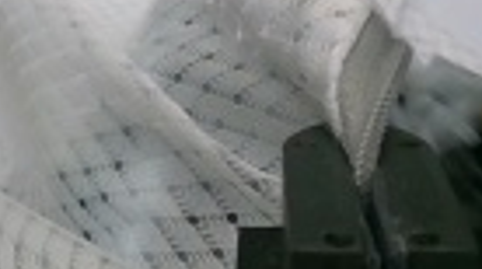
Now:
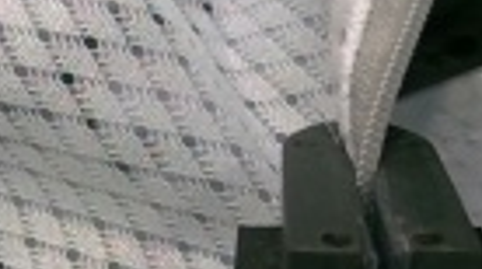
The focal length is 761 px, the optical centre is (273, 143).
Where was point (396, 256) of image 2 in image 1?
on the gripper
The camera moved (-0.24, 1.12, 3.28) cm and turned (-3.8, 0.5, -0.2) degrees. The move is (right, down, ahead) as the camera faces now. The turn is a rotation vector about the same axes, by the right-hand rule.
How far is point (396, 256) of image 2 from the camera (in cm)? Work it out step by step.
In image 1: it moves with the camera, so can't triangulate
Depth ~ 7.7 cm
